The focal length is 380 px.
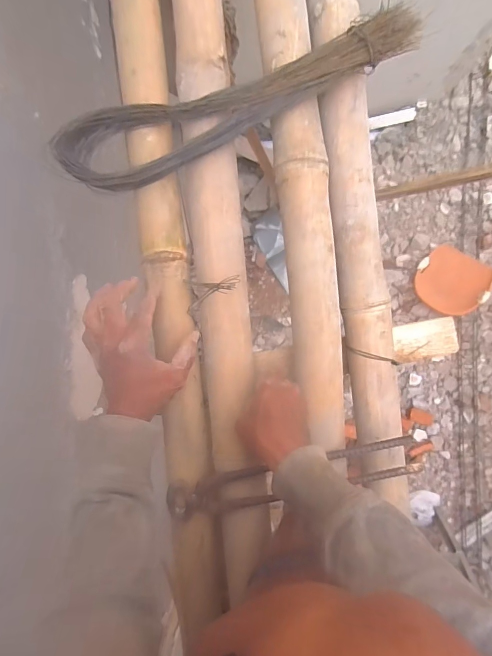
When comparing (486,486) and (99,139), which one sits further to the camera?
(486,486)

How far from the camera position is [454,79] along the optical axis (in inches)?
73.94

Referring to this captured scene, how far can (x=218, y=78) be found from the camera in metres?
0.454

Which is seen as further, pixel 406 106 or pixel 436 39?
pixel 406 106

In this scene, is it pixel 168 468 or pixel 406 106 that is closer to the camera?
pixel 168 468

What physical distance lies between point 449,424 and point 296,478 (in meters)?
2.247

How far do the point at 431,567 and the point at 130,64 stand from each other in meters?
0.583

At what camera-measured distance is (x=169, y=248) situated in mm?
465

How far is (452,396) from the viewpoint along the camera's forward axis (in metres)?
2.235

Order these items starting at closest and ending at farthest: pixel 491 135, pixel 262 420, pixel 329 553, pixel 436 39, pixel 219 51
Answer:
pixel 329 553
pixel 262 420
pixel 219 51
pixel 436 39
pixel 491 135

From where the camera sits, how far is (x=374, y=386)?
479 millimetres

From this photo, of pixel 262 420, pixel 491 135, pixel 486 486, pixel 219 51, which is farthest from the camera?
pixel 486 486

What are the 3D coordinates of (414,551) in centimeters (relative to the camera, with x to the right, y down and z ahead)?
(13.4, 17.9, 30.1)

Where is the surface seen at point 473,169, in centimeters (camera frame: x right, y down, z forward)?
(80.4, -55.9, 137.8)

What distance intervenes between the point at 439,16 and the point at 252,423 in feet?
6.048

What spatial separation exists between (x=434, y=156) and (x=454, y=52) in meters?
0.505

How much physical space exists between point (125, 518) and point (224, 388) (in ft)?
0.580

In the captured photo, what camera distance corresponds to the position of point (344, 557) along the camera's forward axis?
0.313 meters

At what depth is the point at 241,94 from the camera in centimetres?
43.9

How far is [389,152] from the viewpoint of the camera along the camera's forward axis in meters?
2.160

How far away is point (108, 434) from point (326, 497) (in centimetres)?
22.8

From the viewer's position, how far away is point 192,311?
0.478 m

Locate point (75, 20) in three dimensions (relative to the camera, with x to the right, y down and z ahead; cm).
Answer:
(-46.0, -82.9, 106.1)
